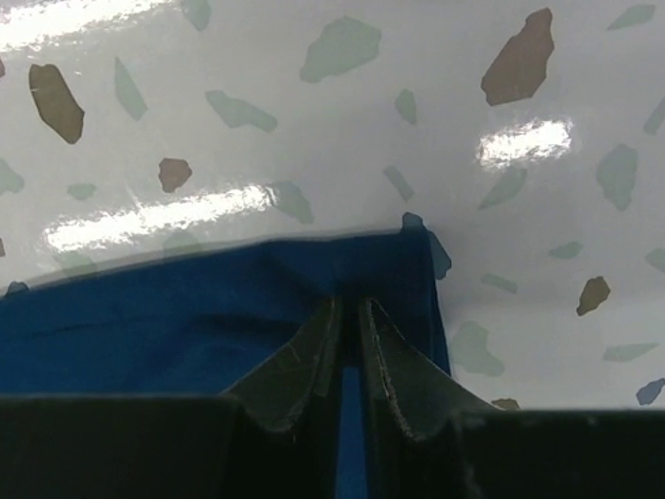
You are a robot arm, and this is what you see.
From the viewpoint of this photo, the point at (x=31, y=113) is 5.6 in away.
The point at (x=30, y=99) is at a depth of 5.5 in.
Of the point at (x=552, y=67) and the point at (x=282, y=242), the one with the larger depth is the point at (x=282, y=242).
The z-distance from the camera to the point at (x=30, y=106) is 5.5 in.
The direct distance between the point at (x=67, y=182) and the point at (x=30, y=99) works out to 0.9 in.
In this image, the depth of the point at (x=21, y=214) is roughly 6.2 in.
